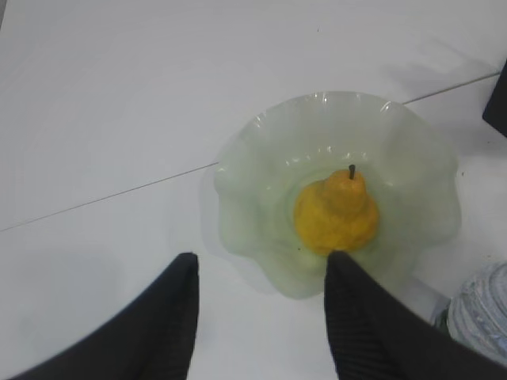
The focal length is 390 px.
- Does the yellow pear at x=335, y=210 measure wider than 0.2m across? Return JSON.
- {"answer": false}
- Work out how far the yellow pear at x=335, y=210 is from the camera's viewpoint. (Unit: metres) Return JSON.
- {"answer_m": 0.321}
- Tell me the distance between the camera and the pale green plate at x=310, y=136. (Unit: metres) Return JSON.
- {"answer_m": 0.429}
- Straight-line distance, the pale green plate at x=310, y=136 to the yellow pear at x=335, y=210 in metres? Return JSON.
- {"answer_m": 0.130}
